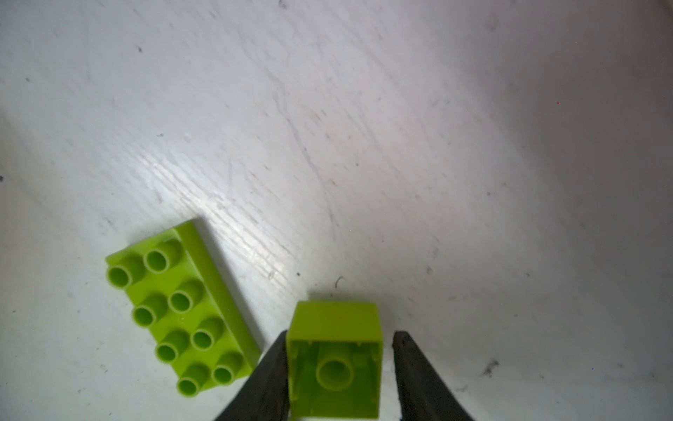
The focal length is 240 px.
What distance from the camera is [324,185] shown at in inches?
3.57

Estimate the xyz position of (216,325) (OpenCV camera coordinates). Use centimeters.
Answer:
(-4.8, 4.3, 9.4)

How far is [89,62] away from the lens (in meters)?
0.08

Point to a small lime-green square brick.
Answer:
(335, 365)

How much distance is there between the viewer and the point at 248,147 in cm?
8.8

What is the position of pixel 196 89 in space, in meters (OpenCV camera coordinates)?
(-0.050, -0.040, 0.084)

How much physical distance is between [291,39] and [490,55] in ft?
0.22

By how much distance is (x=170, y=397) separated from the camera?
115 mm

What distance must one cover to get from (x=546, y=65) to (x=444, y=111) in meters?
0.04

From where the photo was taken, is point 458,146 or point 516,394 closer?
point 458,146

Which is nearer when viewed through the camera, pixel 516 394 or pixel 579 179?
pixel 579 179

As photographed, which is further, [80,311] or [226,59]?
[80,311]

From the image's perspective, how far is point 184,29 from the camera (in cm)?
8.0

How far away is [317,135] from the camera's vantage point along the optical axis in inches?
3.42

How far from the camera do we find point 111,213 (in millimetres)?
94

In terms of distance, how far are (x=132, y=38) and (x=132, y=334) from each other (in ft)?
0.37

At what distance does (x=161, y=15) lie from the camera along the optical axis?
79 millimetres

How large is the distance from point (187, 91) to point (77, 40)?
39 millimetres
